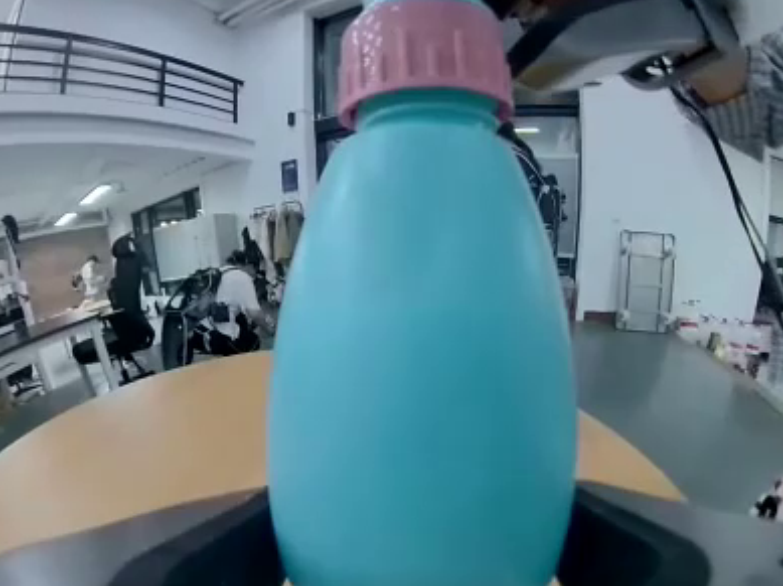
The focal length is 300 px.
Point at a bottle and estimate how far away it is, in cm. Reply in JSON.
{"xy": [421, 395], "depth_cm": 4.8}
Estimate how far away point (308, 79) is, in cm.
368.9
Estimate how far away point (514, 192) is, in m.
0.054
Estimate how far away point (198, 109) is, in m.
3.371
